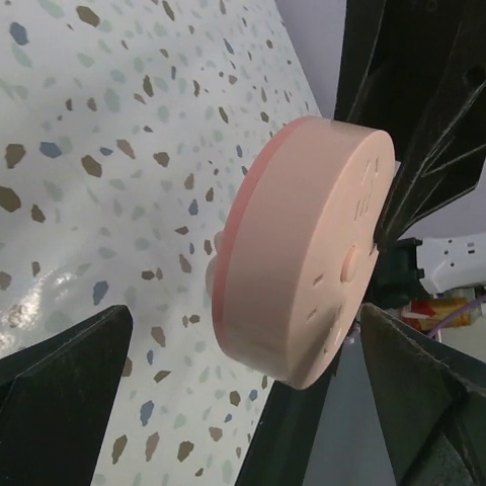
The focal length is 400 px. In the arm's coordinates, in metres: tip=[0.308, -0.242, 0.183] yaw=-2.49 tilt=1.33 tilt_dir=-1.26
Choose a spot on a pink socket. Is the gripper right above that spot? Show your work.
Pink socket: pixel (294, 265)
Spot straight below the gripper: (243, 311)
Error right in the image ≈ -0.027 m, after correcting for the viewing angle (in raw pixels, the point is right of the landing spot)
Error up in the image ≈ 0.006 m
Image right, in the arm's axes = (cos(yaw), sin(yaw)) = (cos(-2.49), sin(-2.49)) = (-0.795, -0.606)
Image up, in the arm's axes = (-sin(yaw), cos(yaw)) = (0.606, -0.795)
Move = error right · image right + error up · image up = -0.027 · (-0.795, -0.606) + 0.006 · (0.606, -0.795) = (0.025, 0.012) m
Goal = tip + move = (0.308, -0.242) + (0.025, 0.012) = (0.333, -0.230) m
Length of the move = √(0.025² + 0.012²) = 0.028 m
Lined up (within 0.02 m)? 0.028 ≥ 0.02, so no
